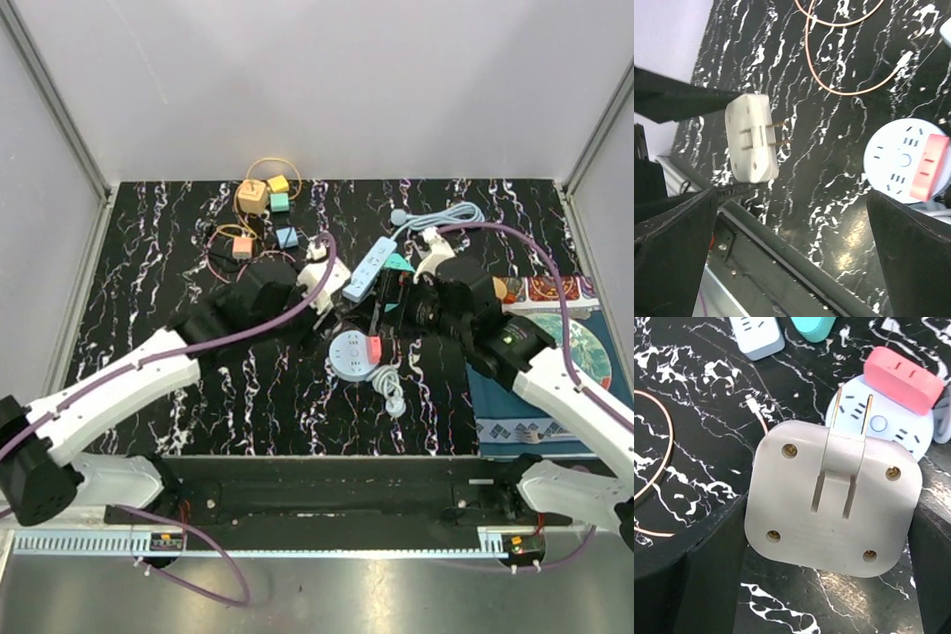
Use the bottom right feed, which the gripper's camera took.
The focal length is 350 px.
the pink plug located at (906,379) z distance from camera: 255 mm.
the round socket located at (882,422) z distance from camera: 313 mm.
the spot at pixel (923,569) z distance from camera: 115 mm.
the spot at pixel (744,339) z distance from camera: 354 mm.
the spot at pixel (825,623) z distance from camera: 347 mm.
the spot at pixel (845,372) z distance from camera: 354 mm.
